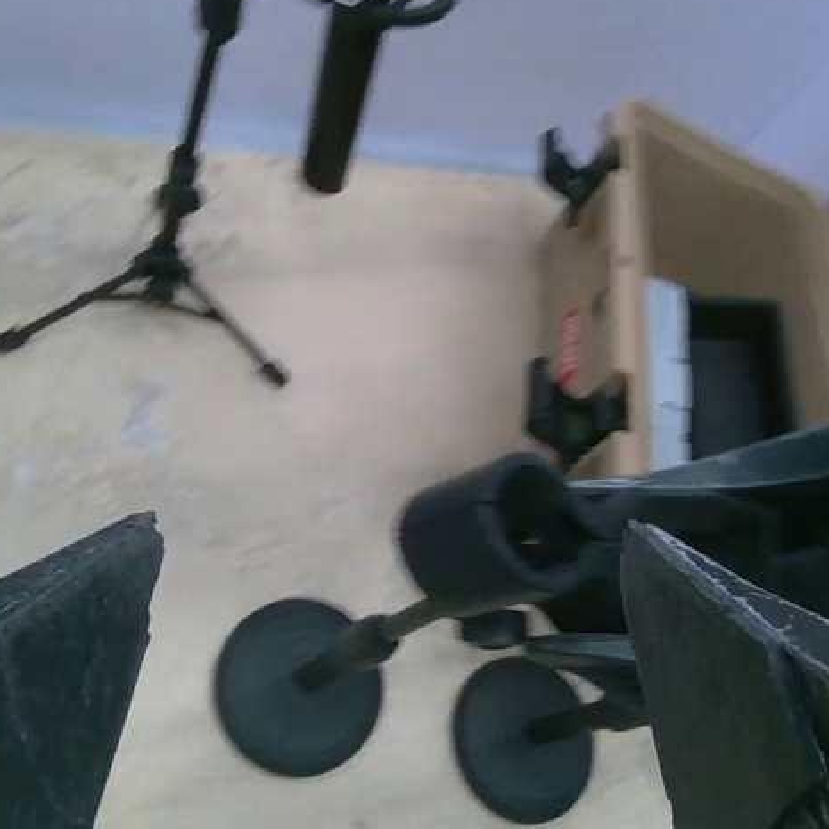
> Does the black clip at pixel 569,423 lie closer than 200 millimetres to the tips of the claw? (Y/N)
N
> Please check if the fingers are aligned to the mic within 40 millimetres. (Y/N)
N
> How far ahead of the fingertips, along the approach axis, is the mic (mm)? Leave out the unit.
356
